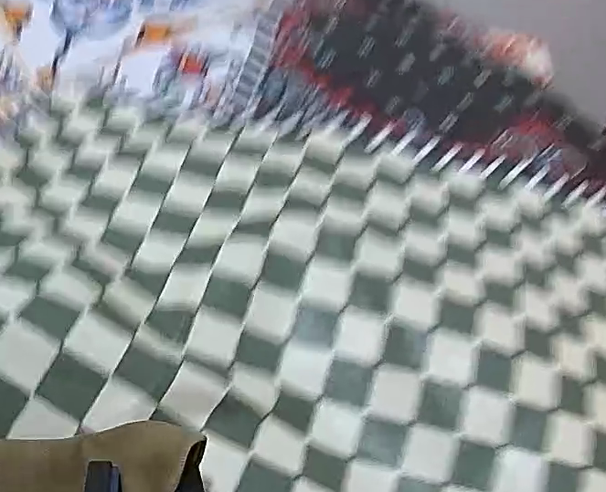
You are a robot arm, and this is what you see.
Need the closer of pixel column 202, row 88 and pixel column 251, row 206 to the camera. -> Pixel column 251, row 206.
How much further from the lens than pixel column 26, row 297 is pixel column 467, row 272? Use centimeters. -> About 7.1cm.
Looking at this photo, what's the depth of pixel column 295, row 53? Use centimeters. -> About 32.6cm.
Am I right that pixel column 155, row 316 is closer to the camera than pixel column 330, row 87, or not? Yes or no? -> Yes.
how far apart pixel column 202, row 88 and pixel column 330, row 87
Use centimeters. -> About 6.9cm.
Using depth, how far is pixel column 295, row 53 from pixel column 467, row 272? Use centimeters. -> About 17.3cm.
